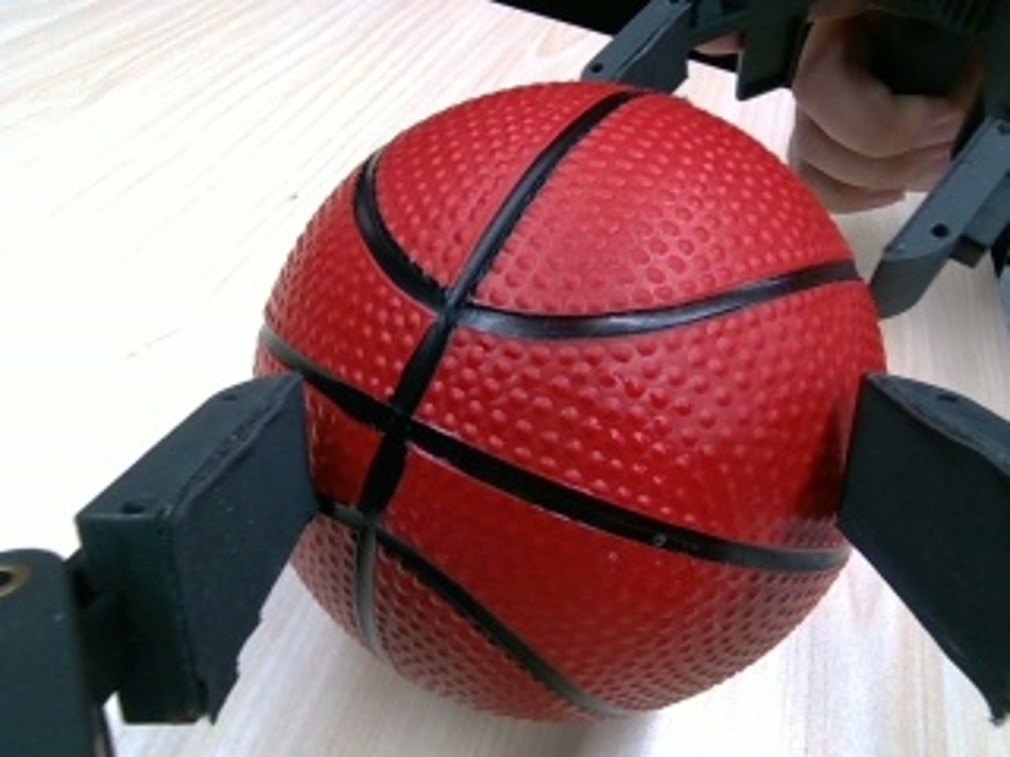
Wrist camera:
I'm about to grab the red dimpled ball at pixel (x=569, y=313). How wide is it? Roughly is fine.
approximately 8 centimeters
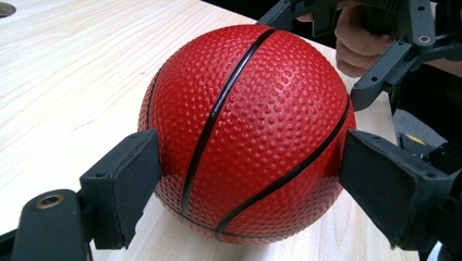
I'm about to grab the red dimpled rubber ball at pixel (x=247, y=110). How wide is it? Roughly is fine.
approximately 8 centimeters
